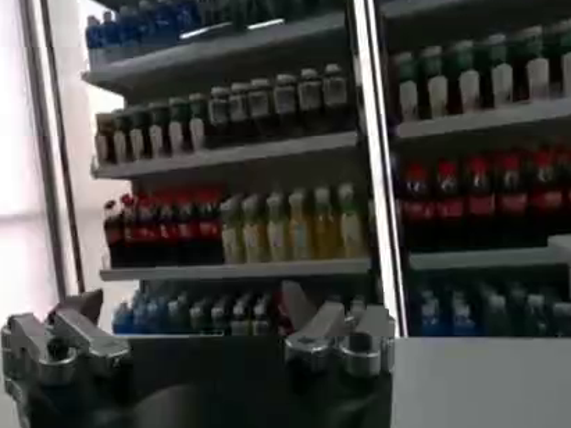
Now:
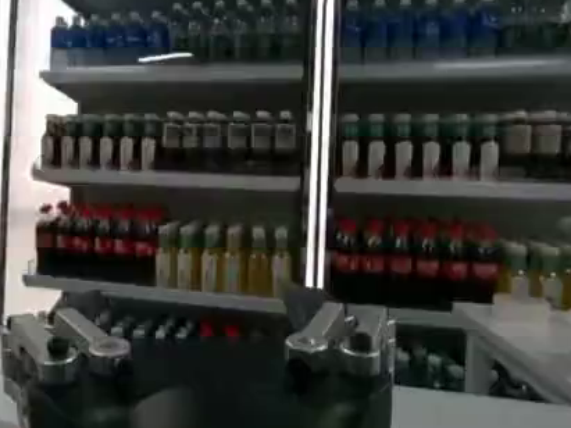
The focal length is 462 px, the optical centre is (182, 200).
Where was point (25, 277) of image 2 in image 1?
[102, 272]
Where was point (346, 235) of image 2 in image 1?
[417, 182]
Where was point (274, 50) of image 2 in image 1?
[310, 3]
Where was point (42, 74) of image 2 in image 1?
[84, 75]
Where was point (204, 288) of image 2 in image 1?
[275, 258]
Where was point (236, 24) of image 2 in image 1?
out of view
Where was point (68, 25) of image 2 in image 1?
[100, 22]
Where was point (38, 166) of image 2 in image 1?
[95, 165]
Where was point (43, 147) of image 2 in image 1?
[97, 146]
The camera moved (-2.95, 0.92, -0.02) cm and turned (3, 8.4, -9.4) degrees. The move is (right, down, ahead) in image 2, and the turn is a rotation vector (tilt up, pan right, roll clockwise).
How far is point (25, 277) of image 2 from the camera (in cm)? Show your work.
Match in image 1: (102, 272)
Lens distortion: small
Corrected for the turn = (102, 272) rotated by (-3, -8.4, 9.4) degrees = (16, 280)
Disparity in x = 16 - 25 = -9 px, too small to triangulate
Estimated depth ≈ 154.7 cm
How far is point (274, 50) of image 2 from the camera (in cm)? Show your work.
Match in image 1: (310, 3)
Lens distortion: small
Corrected for the turn = (310, 3) rotated by (-3, -8.4, 9.4) degrees = (265, 54)
Disparity in x = 265 - 274 = -9 px, too small to triangulate
Estimated depth ≈ 145.3 cm
